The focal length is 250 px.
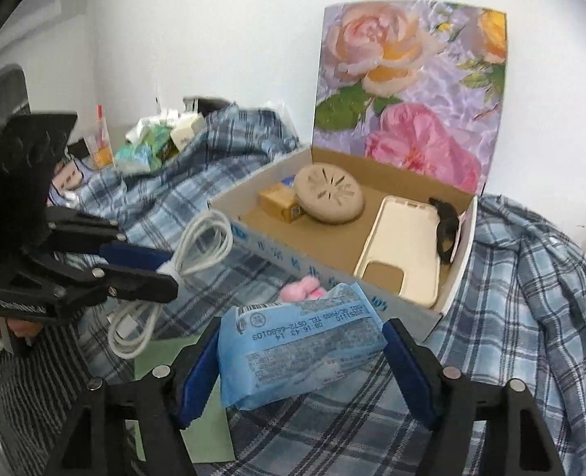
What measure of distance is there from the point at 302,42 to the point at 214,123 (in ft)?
0.754

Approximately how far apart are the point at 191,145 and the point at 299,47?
27.4 cm

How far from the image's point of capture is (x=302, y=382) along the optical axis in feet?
0.269

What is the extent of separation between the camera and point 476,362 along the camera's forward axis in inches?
5.10

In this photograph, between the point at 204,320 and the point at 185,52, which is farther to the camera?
the point at 185,52

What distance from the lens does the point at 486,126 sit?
0.220 metres

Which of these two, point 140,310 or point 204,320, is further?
point 204,320

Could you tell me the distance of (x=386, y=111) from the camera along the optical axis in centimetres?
31.3

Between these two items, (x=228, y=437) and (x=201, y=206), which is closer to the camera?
(x=228, y=437)

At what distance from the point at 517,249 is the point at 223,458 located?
32.0 centimetres

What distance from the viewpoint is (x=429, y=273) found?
0.198 metres

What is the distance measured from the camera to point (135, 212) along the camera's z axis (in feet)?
1.080

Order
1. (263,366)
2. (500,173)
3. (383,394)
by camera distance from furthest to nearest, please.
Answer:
(500,173)
(383,394)
(263,366)

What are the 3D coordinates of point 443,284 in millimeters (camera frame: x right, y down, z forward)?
(128, 38, 185)

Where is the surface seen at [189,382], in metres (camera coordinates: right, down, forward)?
(-0.034, 0.045, 0.067)

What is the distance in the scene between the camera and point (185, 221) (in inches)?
12.29

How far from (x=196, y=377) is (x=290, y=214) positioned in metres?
0.218

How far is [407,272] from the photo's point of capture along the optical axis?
0.670 ft

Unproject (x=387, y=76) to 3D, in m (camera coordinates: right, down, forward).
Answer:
(0.130, -0.233, 0.288)

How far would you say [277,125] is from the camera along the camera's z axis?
45.8 cm

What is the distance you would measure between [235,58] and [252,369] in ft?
2.130

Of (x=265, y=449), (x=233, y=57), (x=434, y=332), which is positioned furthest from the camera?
(x=233, y=57)

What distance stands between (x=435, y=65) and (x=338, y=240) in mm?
269
